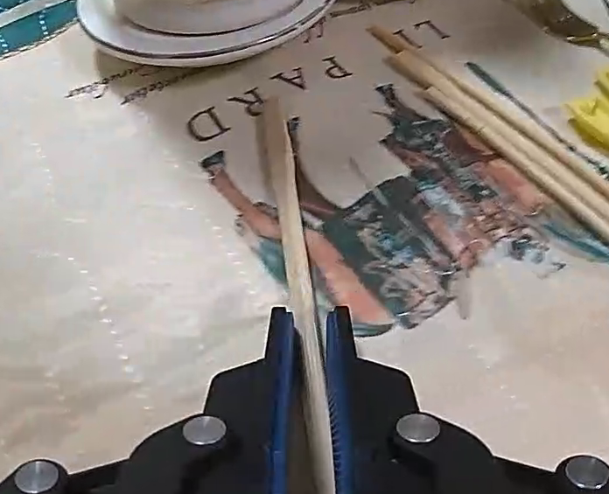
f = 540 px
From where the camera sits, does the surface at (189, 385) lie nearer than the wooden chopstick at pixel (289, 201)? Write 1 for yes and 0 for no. 1
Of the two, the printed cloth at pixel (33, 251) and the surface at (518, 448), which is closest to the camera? the surface at (518, 448)
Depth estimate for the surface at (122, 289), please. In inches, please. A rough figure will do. 5 inches
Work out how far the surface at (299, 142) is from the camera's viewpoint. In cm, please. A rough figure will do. 17 centimeters
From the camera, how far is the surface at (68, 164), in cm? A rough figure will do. 16 centimeters
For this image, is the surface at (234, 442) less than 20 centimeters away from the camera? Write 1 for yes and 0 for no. 1
